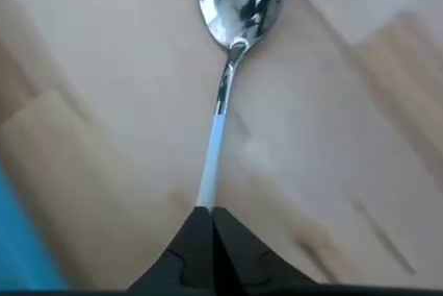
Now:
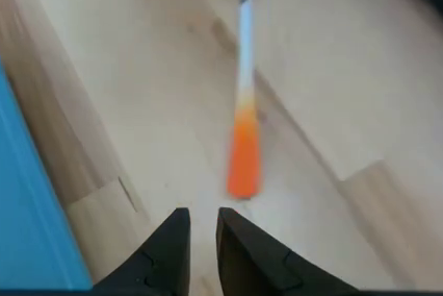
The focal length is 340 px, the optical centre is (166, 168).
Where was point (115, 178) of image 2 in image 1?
[52, 83]
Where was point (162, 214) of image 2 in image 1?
[116, 121]
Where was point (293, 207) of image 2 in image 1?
[288, 90]
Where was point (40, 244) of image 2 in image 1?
out of view
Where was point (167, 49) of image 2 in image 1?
out of view
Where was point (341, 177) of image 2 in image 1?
[352, 41]
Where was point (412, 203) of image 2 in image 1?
out of view
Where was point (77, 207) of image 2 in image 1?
[8, 126]
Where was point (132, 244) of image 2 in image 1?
[82, 164]
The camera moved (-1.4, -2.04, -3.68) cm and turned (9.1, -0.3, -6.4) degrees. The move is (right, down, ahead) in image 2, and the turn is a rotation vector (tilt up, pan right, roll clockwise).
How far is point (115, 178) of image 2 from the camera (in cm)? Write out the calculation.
Match in image 1: (52, 83)
Lens distortion: small
Without the rotation = (52, 83) rotated by (-9.1, 0.3, 6.4) degrees = (64, 127)
Parallax in x = 64 - 115 = -51 px
Pixels from centre = 64 - 166 = -102 px
Depth = (focal length × move right - pixels from centre × move ahead) / parallax = (340 × (-1.4) - (-102) × (-3.68)) / (-51) = (-476 - 375.36) / (-51) = -851.36 / (-51) = 16.7 cm
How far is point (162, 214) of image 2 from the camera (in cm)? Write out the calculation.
Match in image 1: (116, 121)
Lens distortion: small
Without the rotation = (116, 121) rotated by (-9.1, 0.3, 6.4) degrees = (121, 170)
Parallax in y = 170 - 214 = -44 px
Pixels from centre = 170 - 168 = 2 px
Depth = (focal length × move down - pixels from centre × move ahead) / parallax = (340 × (-2.04) - 2 × (-3.68)) / (-44) = (-693.6 - (-7.36)) / (-44) = -686.24 / (-44) = 15.6 cm
